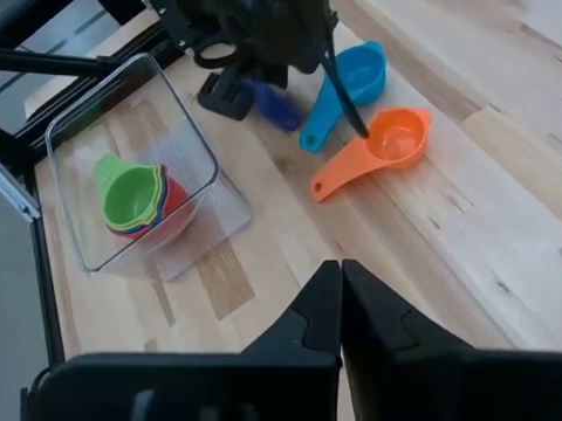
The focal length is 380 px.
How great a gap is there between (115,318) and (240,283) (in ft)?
0.520

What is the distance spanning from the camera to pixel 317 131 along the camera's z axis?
408mm

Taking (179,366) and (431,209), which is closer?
(179,366)

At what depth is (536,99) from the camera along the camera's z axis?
0.352 meters

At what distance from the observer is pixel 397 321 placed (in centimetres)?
6.8

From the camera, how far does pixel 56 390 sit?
3.5cm

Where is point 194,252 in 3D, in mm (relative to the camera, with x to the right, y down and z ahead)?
(-93, 45, 418)

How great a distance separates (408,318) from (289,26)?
275 mm

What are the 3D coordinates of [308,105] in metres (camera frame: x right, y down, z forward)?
(0.034, -0.127, 0.458)

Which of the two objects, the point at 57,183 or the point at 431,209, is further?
the point at 57,183

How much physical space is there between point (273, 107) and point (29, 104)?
1.629 ft

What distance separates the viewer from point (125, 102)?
60.2 centimetres

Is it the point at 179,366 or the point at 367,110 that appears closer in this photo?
the point at 179,366

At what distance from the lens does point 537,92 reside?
0.354m

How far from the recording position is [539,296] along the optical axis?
11.32 inches

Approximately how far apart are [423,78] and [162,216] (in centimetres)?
32.0

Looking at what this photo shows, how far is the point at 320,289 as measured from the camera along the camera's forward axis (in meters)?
0.084

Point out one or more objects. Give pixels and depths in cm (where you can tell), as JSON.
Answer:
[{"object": "orange cup", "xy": [384, 147], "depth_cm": 37.8}, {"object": "light blue cup", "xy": [347, 81]}]
